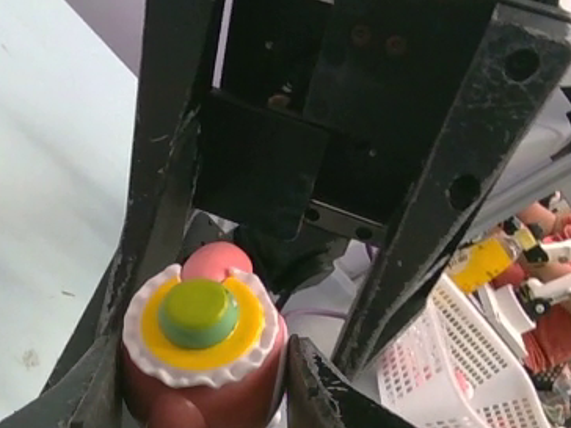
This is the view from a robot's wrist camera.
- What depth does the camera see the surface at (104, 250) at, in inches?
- Its depth is about 18.4 inches.
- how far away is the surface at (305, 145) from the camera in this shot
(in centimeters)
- 19.6 centimeters, roughly.
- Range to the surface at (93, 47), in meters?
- Roughly 0.648 meters.
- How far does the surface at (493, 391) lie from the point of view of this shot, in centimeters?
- Close to 92.2 centimeters.
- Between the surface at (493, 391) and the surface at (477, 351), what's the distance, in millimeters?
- Best guess: 74 millimeters.
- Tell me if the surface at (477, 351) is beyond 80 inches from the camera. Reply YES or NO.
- NO
